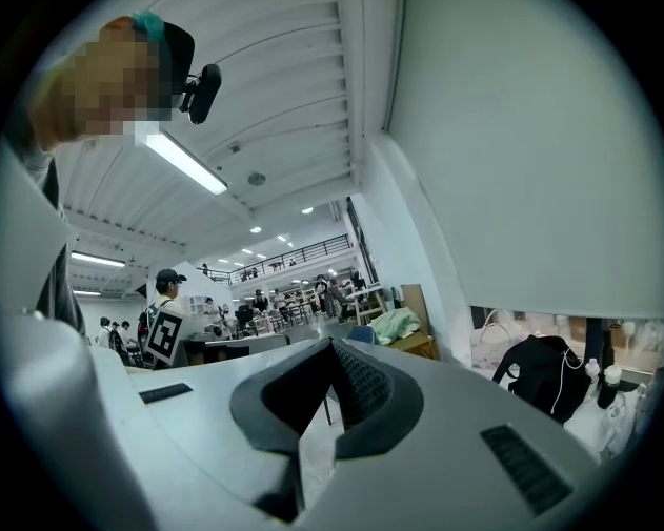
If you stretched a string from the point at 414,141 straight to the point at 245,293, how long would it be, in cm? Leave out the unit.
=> 493.6
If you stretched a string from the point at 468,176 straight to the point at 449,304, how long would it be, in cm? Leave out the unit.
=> 87.1
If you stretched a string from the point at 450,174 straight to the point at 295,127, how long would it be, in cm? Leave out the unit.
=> 151.6
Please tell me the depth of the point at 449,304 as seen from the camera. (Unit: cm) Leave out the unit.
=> 100.9
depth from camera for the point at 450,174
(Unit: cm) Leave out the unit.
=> 77.1
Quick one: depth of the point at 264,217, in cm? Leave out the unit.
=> 248.2
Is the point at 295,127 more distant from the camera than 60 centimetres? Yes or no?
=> yes
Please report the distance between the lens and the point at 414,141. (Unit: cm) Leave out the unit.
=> 97.3
